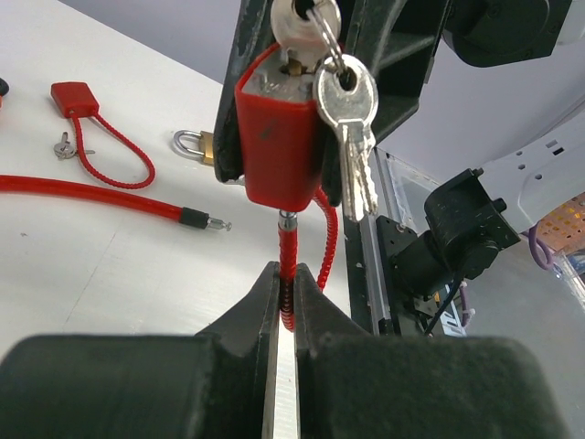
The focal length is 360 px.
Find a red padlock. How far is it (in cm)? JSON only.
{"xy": [279, 123], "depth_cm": 7.2}
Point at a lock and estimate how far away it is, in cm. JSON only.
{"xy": [202, 153], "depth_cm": 40.4}
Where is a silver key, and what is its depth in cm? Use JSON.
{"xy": [348, 112], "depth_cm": 7.1}
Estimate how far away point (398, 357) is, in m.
0.03
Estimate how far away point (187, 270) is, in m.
0.31
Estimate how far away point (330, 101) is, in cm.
6.9
